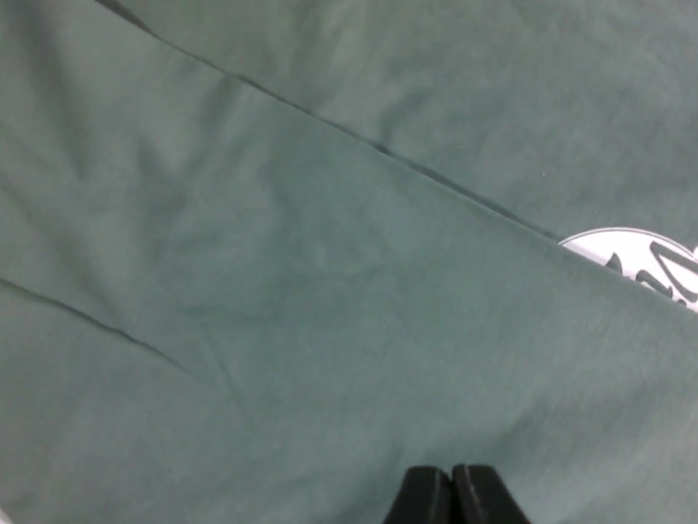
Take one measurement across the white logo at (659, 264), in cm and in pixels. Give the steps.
Physical span: about 1.8 cm
Opposite edges: (648, 287), (672, 239)
Apparent span = sqrt((672 - 648)^2 + (287 - 239)^2) = 54 px
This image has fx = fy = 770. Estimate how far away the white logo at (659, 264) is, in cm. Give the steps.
Distance = focal length * physical span / apparent span = 770 * 1.8 / 54 = 25.7 cm
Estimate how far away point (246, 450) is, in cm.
26.6
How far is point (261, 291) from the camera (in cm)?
27.0
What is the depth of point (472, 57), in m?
0.272
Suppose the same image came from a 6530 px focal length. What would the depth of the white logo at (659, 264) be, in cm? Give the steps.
Distance = focal length * physical span / apparent span = 6530 * 1.8 / 54 = 217.7 cm
